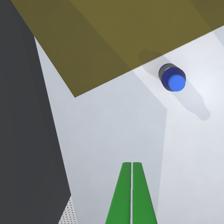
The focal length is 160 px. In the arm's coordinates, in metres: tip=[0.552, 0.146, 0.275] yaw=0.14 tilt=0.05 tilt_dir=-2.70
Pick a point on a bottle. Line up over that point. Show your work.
Bottle: pixel (172, 77)
Where the gripper would land: (138, 71)
Offset right in the picture ≈ 0.063 m
Offset up in the picture ≈ 0.008 m (measured in the arm's xy plane; from this camera angle, the point appears below the landing spot)
Picture right, in the arm's axes = (cos(yaw), sin(yaw)) = (cos(0.14), sin(0.14)) = (0.990, 0.140)
Picture up, in the arm's axes = (-sin(yaw), cos(yaw)) = (-0.140, 0.990)
Move = offset right × picture right + offset up × picture up = 0.063 × (0.990, 0.140) + 0.008 × (-0.140, 0.990) = (0.061, 0.017) m
Goal = tip + move = (0.552, 0.146) + (0.061, 0.017) = (0.613, 0.163) m
Length of the move = √(0.061² + 0.017²) = 0.063 m
Lined up to begin with (within 0.02 m)? 0.063 ≥ 0.02, so no
